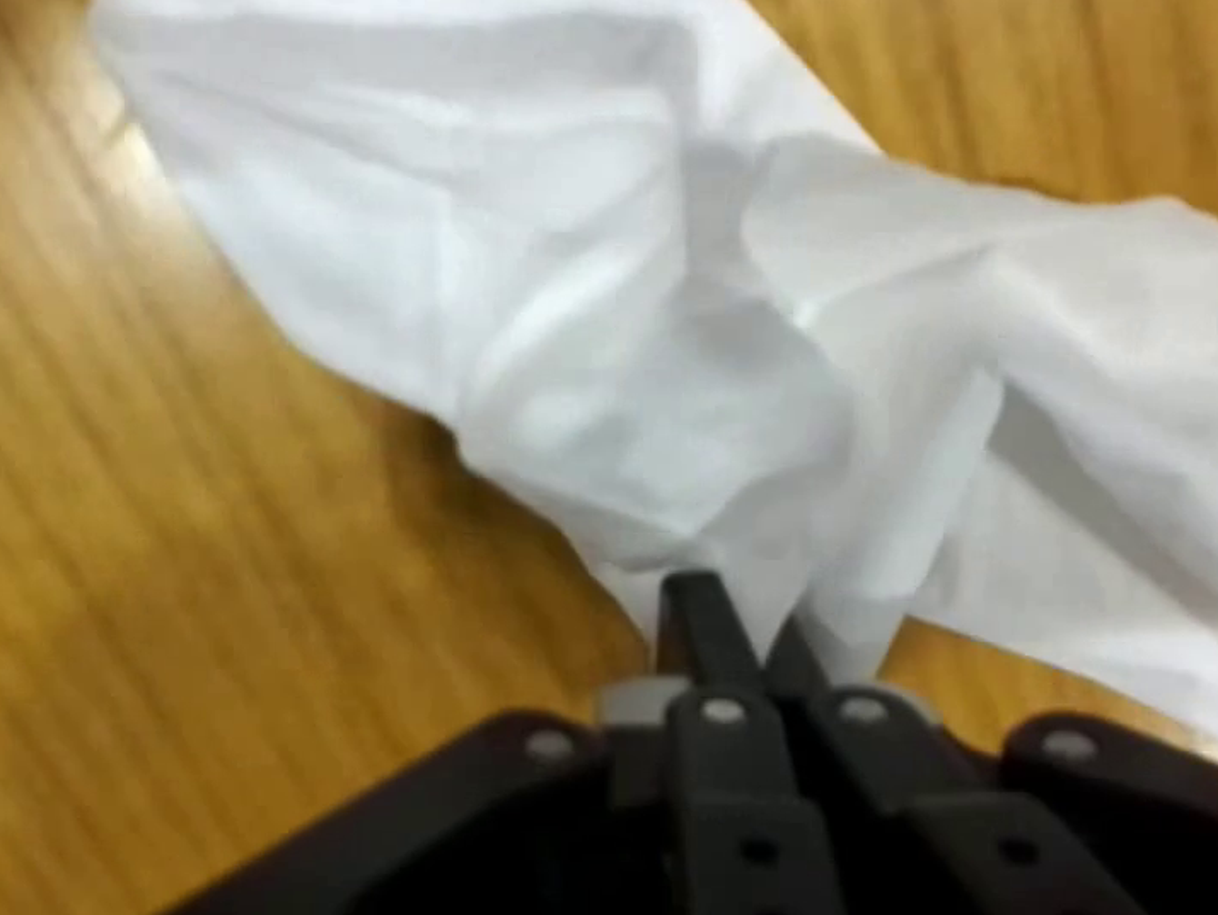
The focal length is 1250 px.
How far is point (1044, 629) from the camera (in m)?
0.176
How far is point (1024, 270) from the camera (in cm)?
15.2
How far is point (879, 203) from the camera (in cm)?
15.4
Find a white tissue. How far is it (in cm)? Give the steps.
Position in the image: (968, 405)
Edges: (634, 615), (890, 160)
Apparent span = sqrt((890 - 634)^2 + (615 - 160)^2) = 522 px
Physical span: about 6.8 cm
Distance from the camera = focal length * physical span / apparent span = 1250 * 6.8 / 522 = 16.3 cm
